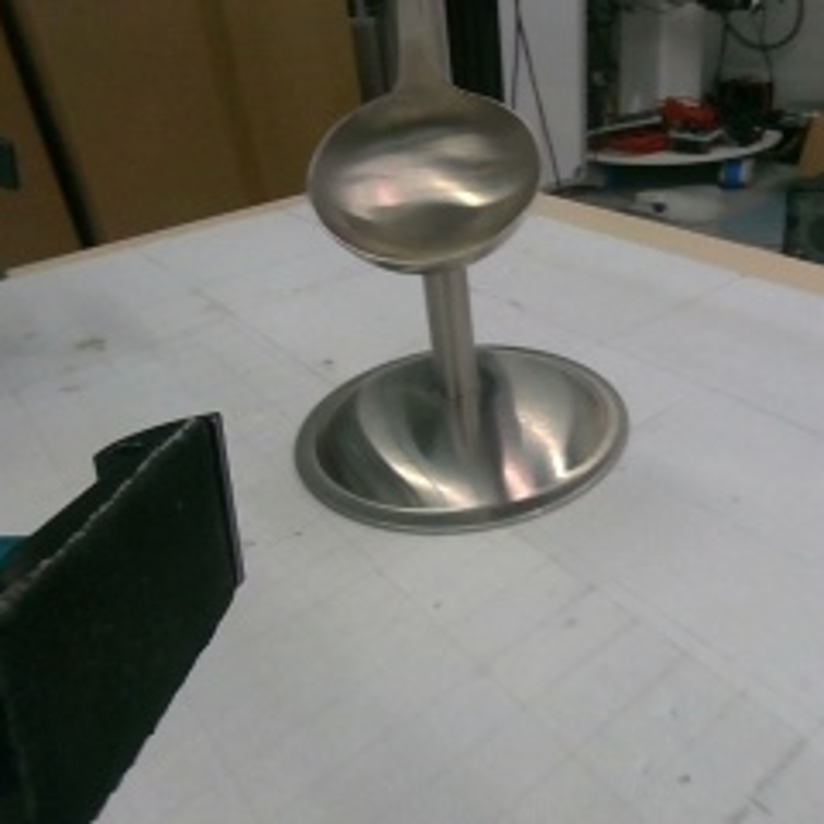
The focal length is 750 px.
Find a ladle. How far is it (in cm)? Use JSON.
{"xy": [458, 437], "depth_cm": 31.2}
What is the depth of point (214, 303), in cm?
48.5
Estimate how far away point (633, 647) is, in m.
0.227
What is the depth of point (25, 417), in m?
0.373
